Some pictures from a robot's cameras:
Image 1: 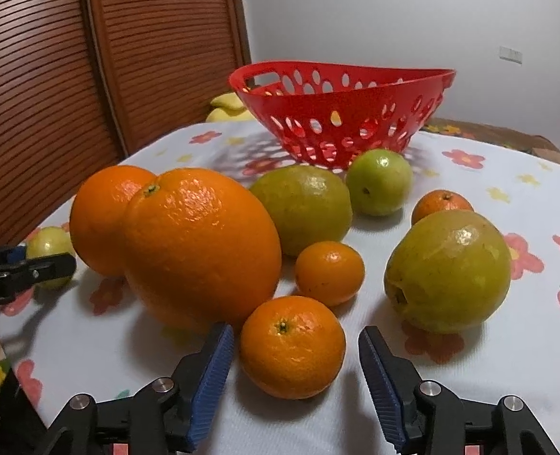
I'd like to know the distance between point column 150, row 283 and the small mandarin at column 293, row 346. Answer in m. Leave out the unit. 0.062
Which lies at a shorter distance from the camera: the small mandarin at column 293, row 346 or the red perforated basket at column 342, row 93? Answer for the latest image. small mandarin
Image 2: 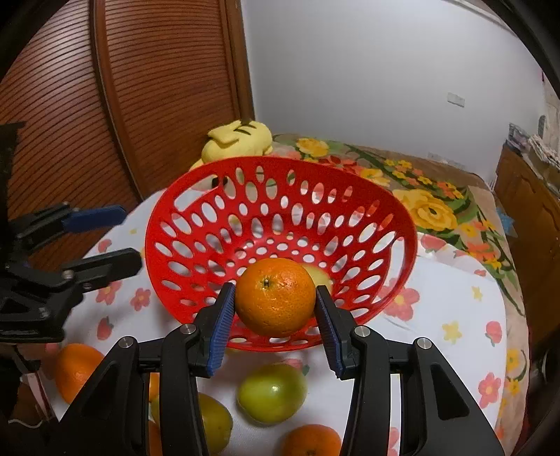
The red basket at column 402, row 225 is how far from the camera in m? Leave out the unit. 0.163
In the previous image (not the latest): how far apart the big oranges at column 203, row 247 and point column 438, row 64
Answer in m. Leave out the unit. 2.153
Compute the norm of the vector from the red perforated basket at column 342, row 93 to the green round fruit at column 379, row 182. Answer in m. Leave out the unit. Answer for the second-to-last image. 0.074
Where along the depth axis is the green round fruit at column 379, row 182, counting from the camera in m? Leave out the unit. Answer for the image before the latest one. 0.194
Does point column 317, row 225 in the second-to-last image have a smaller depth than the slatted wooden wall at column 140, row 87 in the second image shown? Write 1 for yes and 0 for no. 1
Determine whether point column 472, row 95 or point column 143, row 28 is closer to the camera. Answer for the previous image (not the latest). point column 143, row 28
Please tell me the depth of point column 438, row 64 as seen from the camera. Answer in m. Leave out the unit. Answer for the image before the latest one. 1.578
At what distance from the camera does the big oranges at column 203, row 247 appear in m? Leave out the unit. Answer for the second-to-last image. 0.111
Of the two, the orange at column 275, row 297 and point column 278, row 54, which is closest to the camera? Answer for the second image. orange at column 275, row 297
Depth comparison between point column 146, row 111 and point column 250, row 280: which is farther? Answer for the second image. point column 146, row 111
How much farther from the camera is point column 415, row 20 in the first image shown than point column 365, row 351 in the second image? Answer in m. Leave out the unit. 1.399
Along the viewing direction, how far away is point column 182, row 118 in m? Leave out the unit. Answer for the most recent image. 0.805
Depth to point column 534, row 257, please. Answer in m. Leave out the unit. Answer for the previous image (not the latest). 0.158
